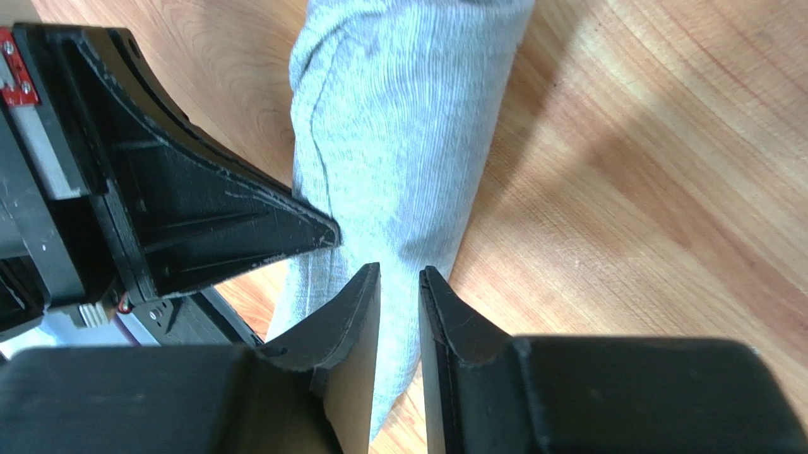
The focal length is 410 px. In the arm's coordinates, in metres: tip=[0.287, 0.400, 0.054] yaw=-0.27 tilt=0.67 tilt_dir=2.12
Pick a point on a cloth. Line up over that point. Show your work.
Cloth: pixel (399, 65)
Going straight down, the gripper lands at: (420, 250)
Offset right in the image: about -0.003 m
Offset up in the image: about 0.070 m
Image right, in the arm's axes = (cos(yaw), sin(yaw)) = (cos(-0.27), sin(-0.27)) = (0.964, -0.267)
Image up, in the arm's axes = (-sin(yaw), cos(yaw)) = (0.267, 0.964)
Move = offset right * image right + offset up * image up = -0.003 * (0.964, -0.267) + 0.070 * (0.267, 0.964) = (0.016, 0.068) m
New position = tip + move = (0.287, 0.400) + (0.016, 0.068) = (0.303, 0.468) m
Distance to move = sqrt(0.016^2 + 0.068^2) = 0.070 m
Lined up already (within 0.02 m)? 0.070 >= 0.02, so no
